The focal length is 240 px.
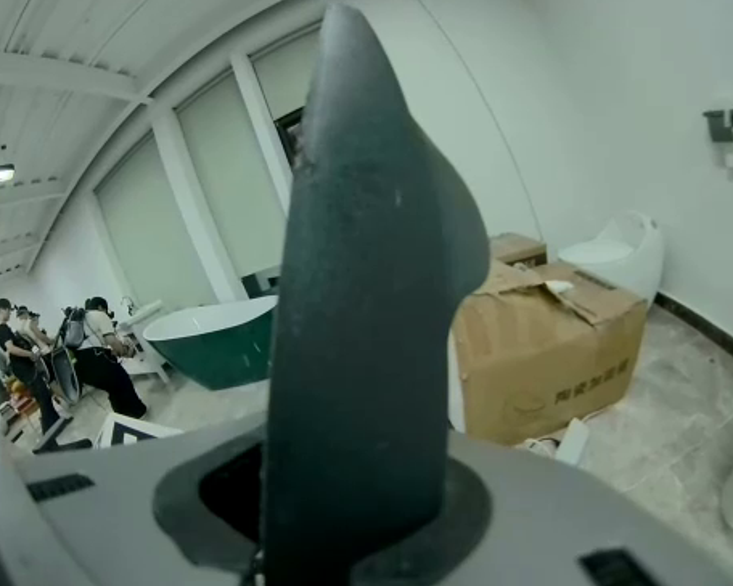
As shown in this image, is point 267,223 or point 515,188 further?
point 267,223

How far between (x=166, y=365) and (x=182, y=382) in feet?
1.440

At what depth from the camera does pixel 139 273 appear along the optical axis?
2.143 meters

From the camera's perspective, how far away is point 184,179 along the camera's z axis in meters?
1.626

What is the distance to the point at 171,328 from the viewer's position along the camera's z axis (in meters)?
1.656

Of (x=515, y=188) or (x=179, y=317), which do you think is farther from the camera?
(x=179, y=317)

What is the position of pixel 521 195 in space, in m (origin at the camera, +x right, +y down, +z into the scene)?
(1.080, -0.657, 1.490)

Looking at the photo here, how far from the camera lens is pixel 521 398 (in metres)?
0.709

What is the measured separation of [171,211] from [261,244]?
1074 mm

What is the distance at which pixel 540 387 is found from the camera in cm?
68.9

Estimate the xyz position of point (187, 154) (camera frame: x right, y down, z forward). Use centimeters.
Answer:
(-159.5, -127.9, 164.9)

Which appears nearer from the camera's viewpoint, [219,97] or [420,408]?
[420,408]

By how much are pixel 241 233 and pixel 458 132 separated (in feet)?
6.136

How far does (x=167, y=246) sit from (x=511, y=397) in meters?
2.936

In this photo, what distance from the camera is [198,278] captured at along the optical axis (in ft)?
6.806

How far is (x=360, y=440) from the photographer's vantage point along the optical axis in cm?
5.6

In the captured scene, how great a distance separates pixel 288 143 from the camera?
1.691m
